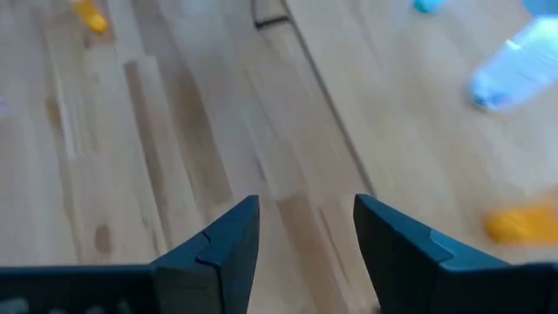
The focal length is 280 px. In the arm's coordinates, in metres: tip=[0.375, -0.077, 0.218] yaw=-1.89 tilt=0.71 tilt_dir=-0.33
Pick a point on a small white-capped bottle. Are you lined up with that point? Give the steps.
Small white-capped bottle: pixel (518, 73)
Going straight down, the gripper lands at: (292, 242)
Error right in the picture ≈ 0.135 m
Error up in the picture ≈ 0.089 m
Picture right, in the arm's axes = (cos(yaw), sin(yaw)) = (cos(-1.89), sin(-1.89)) = (-0.314, -0.949)
Picture up, in the arm's axes = (-sin(yaw), cos(yaw)) = (0.949, -0.314)
Move = error right · picture right + error up · picture up = 0.135 · (-0.314, -0.949) + 0.089 · (0.949, -0.314) = (0.042, -0.156) m
Target = tip + move = (0.375, -0.077) + (0.042, -0.156) = (0.417, -0.233) m
Length of the move = √(0.042² + (-0.156)²) = 0.162 m
Lined up (within 0.02 m)? 0.162 ≥ 0.02, so no
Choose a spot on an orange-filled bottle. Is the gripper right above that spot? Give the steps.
Orange-filled bottle: pixel (98, 25)
Going straight down, the gripper lands at: (292, 242)
Error right in the picture ≈ -0.270 m
Error up in the picture ≈ 0.287 m
Picture right, in the arm's axes = (cos(yaw), sin(yaw)) = (cos(-1.89), sin(-1.89)) = (-0.314, -0.949)
Picture up, in the arm's axes = (-sin(yaw), cos(yaw)) = (0.949, -0.314)
Move = error right · picture right + error up · picture up = -0.270 · (-0.314, -0.949) + 0.287 · (0.949, -0.314) = (0.357, 0.166) m
Target = tip + move = (0.375, -0.077) + (0.357, 0.166) = (0.732, 0.089) m
Length of the move = √(0.357² + 0.166²) = 0.394 m
Lined up (within 0.02 m)? 0.394 ≥ 0.02, so no
